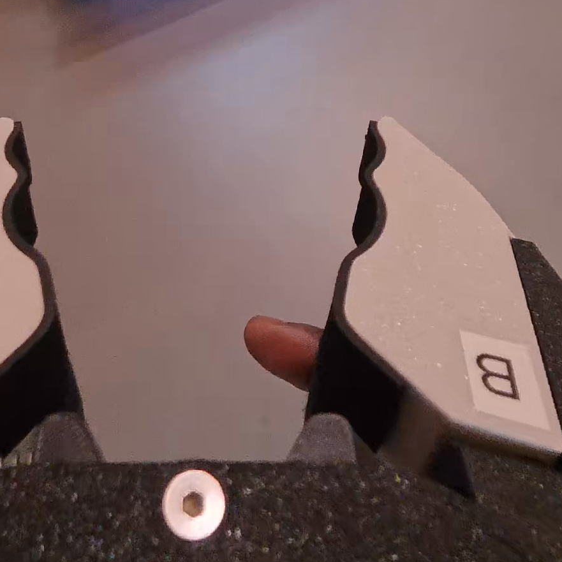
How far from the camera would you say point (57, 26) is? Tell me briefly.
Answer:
From the lens, point (57, 26) is about 300 millimeters away.
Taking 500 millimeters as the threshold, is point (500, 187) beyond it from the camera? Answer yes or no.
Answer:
No
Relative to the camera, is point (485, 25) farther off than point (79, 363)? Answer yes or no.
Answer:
Yes
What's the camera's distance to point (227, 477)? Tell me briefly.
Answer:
The depth at point (227, 477) is 59 millimeters.
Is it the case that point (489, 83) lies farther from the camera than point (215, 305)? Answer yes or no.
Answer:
Yes
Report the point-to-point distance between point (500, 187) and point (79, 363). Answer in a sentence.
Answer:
Taking depth into account, point (500, 187) and point (79, 363) are 199 millimeters apart.
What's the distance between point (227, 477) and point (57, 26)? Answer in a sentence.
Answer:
In the real scene, point (227, 477) and point (57, 26) are separated by 339 millimeters, point to point.
